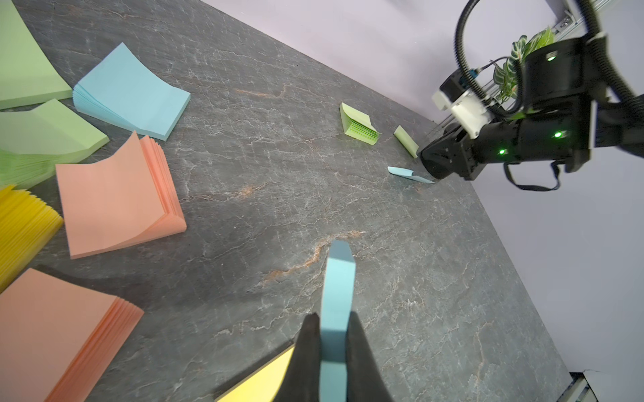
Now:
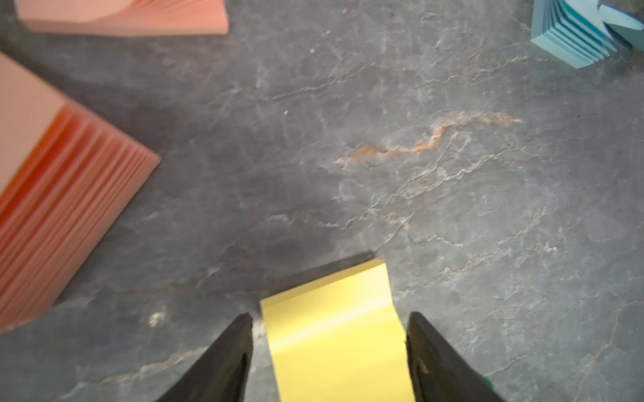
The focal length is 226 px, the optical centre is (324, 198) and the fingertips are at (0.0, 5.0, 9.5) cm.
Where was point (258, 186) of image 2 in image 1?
[207, 314]
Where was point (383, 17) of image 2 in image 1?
[272, 201]
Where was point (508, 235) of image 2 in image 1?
[380, 301]
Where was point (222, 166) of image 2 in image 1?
[183, 308]
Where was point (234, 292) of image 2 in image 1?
[194, 399]
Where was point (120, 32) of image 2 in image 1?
[123, 246]
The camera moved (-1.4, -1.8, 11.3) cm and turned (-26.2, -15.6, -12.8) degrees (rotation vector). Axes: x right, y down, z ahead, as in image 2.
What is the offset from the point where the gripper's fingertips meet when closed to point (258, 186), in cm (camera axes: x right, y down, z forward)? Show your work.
Same point in image 1: (207, 314)
Lens distortion: small
With the camera's turn undone = (207, 314) rotated by (26.2, 15.6, 12.8) degrees = (276, 180)
Disparity in x = 276 - 258 = 18 px
Pixels from centre = 276 - 324 = -48 px
Depth = (focal length * move right - pixels from centre * move ahead) / disparity = (226 * (-1.4) - (-48) * 11.3) / 18 = (-316.4 - (-542.4)) / 18 = 226 / 18 = 12.6 cm
Right of the camera = (x - centre x) * depth / focal length = (258 - 324) * 12.6 / 226 = -3.7 cm
Down from the camera = (y - centre y) * depth / focal length = (186 - 198) * 12.6 / 226 = -0.7 cm
From the fingertips = (right, down, depth) - fingertips = (-3.7, -0.7, 12.6) - (0.0, 5.0, 9.5) = (-3.7, -5.7, 3.1) cm
Would the fingertips close on that exact spot? no
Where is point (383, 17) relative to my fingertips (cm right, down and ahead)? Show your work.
Same point in image 1: (272, 201)
Lens distortion: small, but non-square pixels can throw off triangulation
Estimated depth: about 15.1 cm
Right of the camera: about 3.9 cm
Down from the camera: about -11.3 cm
From the fingertips = (right, down, depth) - fingertips = (3.9, -11.3, 15.1) - (0.0, 5.0, 9.5) = (3.9, -16.3, 5.6) cm
Would the fingertips close on that exact spot? no
